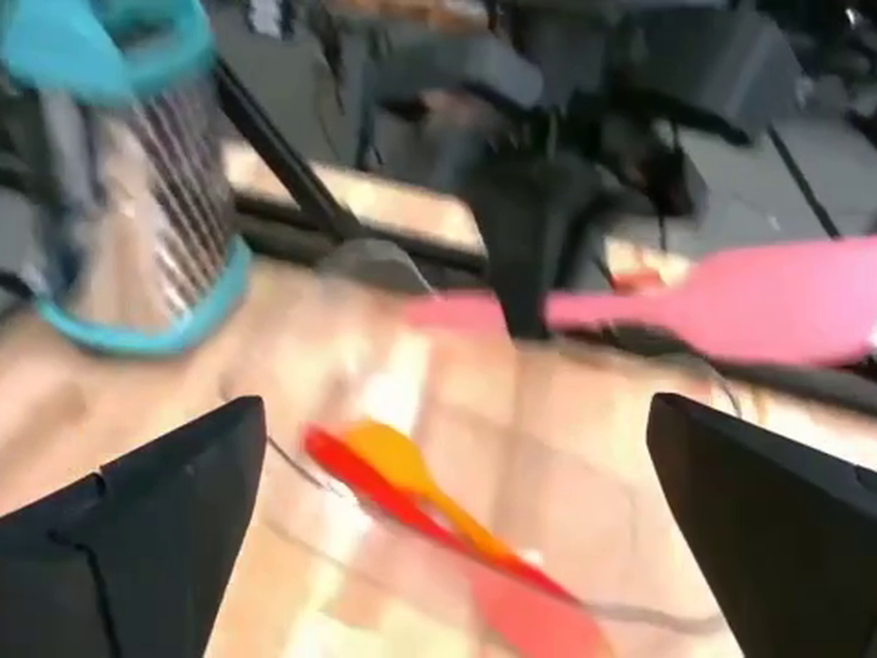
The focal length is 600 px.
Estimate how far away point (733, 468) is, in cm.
8.4
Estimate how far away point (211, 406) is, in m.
0.402
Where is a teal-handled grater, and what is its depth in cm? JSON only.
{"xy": [108, 63], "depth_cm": 30.5}
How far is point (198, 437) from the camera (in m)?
0.085
